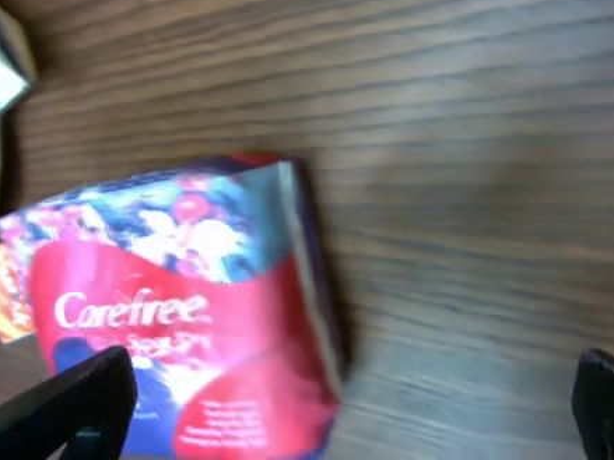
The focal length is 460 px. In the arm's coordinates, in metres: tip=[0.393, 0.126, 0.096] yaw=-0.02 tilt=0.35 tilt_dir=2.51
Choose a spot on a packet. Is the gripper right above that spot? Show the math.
Packet: pixel (167, 256)
Spot straight below the gripper: (423, 236)
Gap right in the image: about -0.085 m
Gap up in the image: about 0.000 m
Image right, in the arm's axes = (cos(yaw), sin(yaw)) = (cos(-0.02), sin(-0.02)) = (1.000, -0.020)
Image up, in the arm's axes = (-sin(yaw), cos(yaw)) = (0.020, 1.000)
Move = gap right * image right + gap up * image up = -0.085 * (1.000, -0.020) + 0.000 * (0.020, 1.000) = (-0.085, 0.002) m
Target = tip + move = (0.393, 0.126) + (-0.085, 0.002) = (0.308, 0.128) m
Distance to move = sqrt((-0.085)^2 + 0.002^2) = 0.085 m
Lined up (within 0.02 m)? 0.085 >= 0.02, so no
